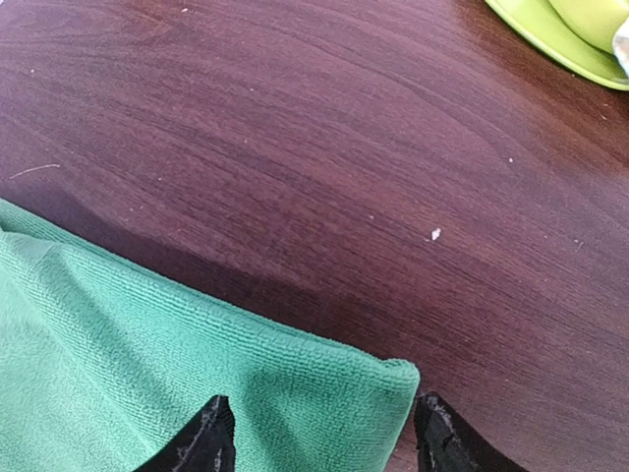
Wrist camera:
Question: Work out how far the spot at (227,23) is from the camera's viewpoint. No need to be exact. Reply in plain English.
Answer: The camera is separated from the spot at (227,23) by 16 cm.

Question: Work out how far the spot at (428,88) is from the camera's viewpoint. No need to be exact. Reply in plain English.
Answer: The camera is separated from the spot at (428,88) by 14 cm.

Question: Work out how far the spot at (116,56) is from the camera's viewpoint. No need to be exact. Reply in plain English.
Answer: The camera is separated from the spot at (116,56) by 16 cm.

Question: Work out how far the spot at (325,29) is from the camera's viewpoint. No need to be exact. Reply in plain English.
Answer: The camera is separated from the spot at (325,29) by 16 cm.

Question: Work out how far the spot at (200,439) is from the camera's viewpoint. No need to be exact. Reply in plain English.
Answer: The camera is separated from the spot at (200,439) by 7 cm.

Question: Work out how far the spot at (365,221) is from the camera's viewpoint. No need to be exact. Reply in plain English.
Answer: The camera is separated from the spot at (365,221) by 13 cm.

